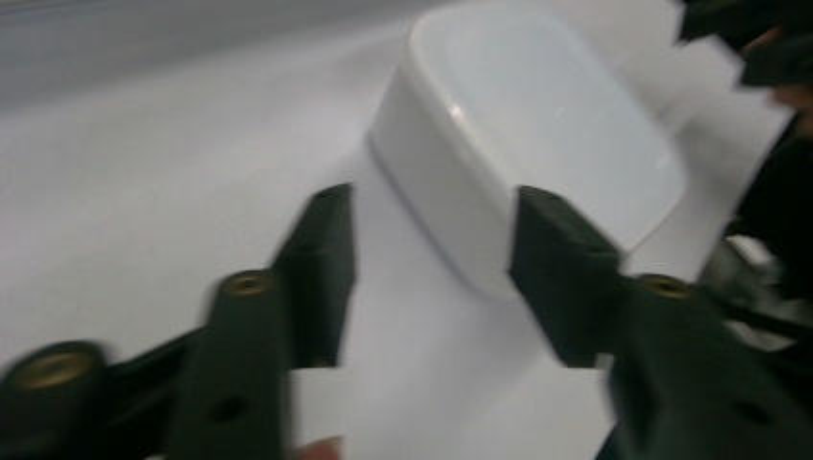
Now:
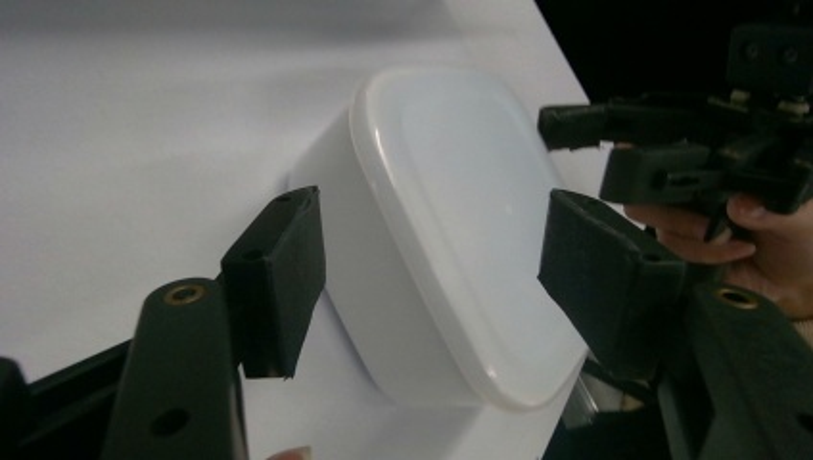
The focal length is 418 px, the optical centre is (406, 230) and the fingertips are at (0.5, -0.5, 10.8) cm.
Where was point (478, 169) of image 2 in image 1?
[529, 79]
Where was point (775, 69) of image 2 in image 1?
out of view
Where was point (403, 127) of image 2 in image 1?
[450, 60]
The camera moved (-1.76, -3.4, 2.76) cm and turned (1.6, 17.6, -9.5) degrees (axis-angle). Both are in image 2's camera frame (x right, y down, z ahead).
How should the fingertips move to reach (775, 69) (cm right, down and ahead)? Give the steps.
Same point in image 1: out of view, so can't triangulate
Depth by eye ≈ 20.6 cm
Right of the camera ≈ 18.4 cm
Down from the camera ≈ -8.0 cm
From the fingertips = (right, down, depth) - fingertips = (18.4, -8.0, 20.6) - (0.5, -0.5, 10.8) = (17.9, -7.5, 9.8) cm
Would closing now pinch that exact spot? no
